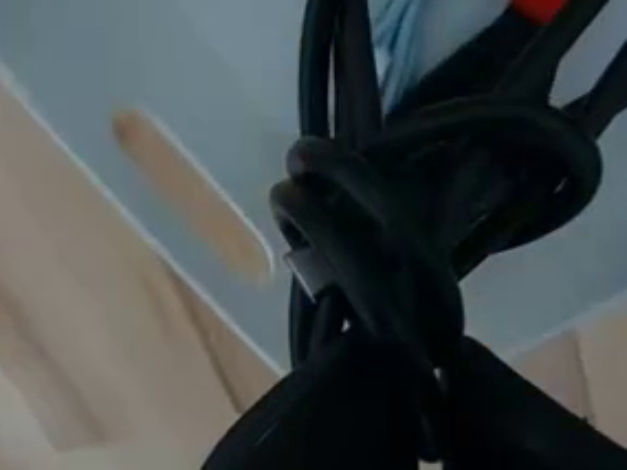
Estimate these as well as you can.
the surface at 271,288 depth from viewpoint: 26.0 centimeters
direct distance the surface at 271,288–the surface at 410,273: 16.5 centimeters
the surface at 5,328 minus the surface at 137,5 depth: 6.9 centimeters
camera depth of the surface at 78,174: 25.4 centimeters
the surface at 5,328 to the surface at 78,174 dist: 8.1 centimeters
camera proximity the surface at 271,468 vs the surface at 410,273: the surface at 271,468
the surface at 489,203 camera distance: 10.8 centimeters
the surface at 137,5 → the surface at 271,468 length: 18.9 centimeters
